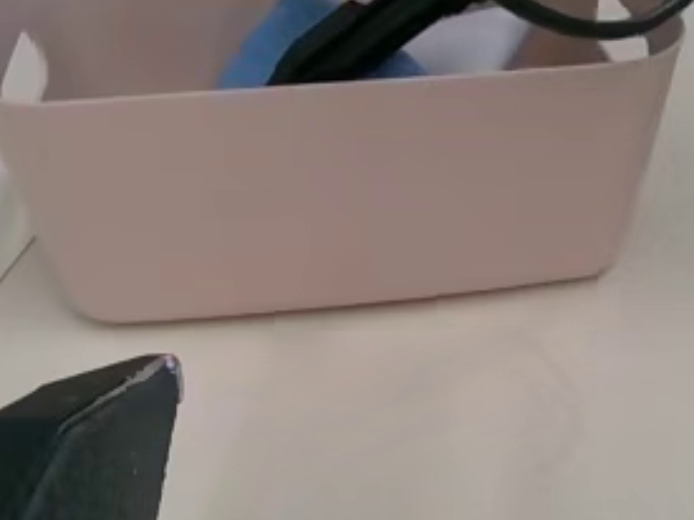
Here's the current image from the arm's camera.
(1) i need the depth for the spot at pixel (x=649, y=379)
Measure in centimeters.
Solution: approximately 32.7 centimeters
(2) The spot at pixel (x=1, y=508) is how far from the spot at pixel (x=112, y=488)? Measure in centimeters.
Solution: approximately 1.5 centimeters
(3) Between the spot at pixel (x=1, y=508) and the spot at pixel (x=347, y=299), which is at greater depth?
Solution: the spot at pixel (x=347, y=299)
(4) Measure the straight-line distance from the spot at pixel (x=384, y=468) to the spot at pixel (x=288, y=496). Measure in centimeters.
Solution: approximately 3.1 centimeters
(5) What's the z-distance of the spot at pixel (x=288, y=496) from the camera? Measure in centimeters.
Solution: approximately 30.5 centimeters
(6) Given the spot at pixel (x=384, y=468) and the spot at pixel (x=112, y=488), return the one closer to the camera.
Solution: the spot at pixel (x=112, y=488)
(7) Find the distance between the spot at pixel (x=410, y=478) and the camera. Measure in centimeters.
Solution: approximately 30.5 centimeters
